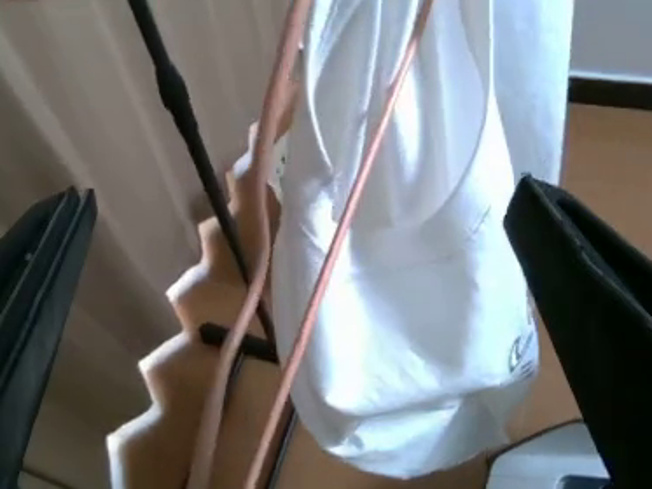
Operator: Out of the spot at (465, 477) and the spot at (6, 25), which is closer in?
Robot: the spot at (6, 25)
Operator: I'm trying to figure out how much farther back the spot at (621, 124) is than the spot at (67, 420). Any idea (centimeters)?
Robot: approximately 59.8 centimeters
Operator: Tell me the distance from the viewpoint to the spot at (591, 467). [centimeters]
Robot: approximately 93.6 centimeters
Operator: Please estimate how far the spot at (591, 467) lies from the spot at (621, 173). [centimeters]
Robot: approximately 86.8 centimeters
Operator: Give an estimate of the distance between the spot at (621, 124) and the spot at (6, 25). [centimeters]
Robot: approximately 153.3 centimeters
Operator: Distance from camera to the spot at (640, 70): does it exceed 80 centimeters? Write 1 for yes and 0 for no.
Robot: 1
